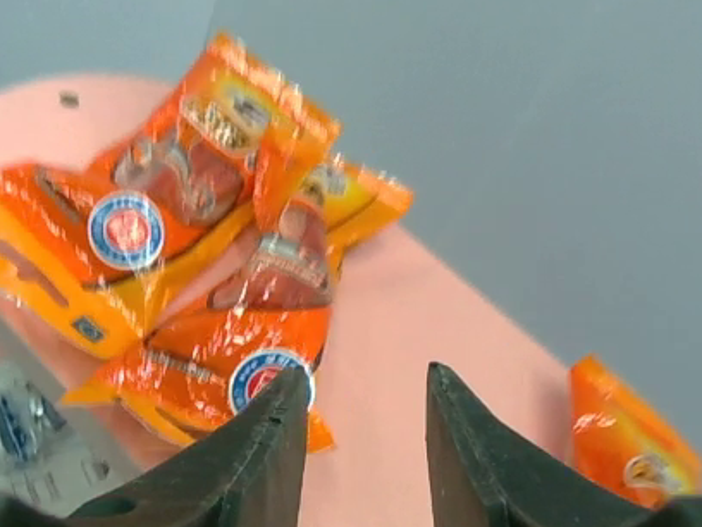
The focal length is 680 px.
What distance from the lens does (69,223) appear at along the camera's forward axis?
0.224m

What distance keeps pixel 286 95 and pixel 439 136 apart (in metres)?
0.237

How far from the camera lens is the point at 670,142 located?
40.2 cm

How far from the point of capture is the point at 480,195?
511 mm

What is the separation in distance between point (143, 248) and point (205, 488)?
0.164 meters

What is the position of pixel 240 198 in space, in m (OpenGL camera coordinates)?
(-0.044, 0.026, -0.273)

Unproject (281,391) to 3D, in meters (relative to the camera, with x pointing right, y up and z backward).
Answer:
(-0.013, -0.024, -0.124)

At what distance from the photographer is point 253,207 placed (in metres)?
0.275

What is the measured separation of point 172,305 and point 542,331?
32.1cm

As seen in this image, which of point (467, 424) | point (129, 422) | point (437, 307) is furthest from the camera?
point (437, 307)

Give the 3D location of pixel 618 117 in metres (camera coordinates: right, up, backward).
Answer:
(0.168, 0.091, -0.423)

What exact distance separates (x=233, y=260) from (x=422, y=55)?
0.324m

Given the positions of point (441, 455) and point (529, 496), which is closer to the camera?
point (529, 496)

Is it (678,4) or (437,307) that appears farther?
(678,4)

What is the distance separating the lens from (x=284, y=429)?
4.31 inches

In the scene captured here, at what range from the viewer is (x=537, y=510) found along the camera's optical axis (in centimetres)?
7.1

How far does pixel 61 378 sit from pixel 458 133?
1.236 ft

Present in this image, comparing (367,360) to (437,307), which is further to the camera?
(437,307)

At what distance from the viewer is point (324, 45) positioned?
614mm

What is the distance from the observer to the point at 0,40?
634mm

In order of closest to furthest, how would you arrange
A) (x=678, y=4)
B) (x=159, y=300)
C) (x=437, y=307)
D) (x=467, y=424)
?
(x=467, y=424) → (x=159, y=300) → (x=437, y=307) → (x=678, y=4)

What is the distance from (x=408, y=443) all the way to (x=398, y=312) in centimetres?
6.5

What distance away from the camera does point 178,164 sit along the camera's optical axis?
0.849 feet
